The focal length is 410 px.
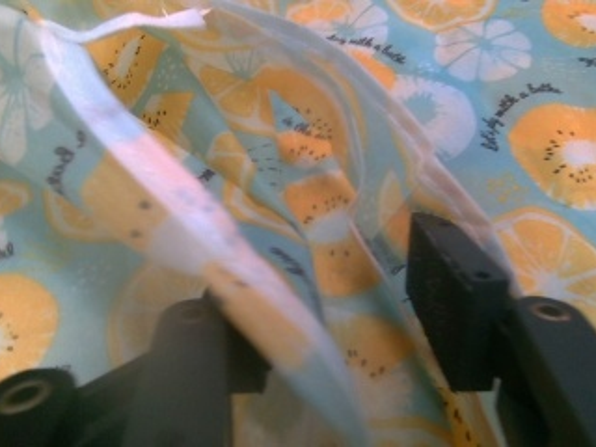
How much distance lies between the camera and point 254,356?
0.08m

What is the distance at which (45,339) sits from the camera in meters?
0.09

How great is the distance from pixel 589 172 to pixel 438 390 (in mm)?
82

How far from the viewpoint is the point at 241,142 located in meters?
0.14

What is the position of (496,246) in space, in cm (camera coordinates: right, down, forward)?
(4.9, 0.6, 9.8)

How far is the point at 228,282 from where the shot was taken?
0.263 feet

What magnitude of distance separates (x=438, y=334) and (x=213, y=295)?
4.5 cm

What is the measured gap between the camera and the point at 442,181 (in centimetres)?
10.3

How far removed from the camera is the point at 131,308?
9.6 centimetres

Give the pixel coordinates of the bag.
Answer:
(194,215)

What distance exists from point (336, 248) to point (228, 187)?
0.132ft

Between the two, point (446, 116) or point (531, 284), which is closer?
point (531, 284)

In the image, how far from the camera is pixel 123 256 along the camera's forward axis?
10.7 cm

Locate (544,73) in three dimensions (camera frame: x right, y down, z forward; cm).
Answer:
(9.7, -5.9, 15.6)

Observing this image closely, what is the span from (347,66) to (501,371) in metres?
0.10

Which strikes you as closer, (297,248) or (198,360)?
(198,360)

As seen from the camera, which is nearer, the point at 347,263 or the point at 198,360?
the point at 198,360

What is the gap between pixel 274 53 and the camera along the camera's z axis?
0.470 ft
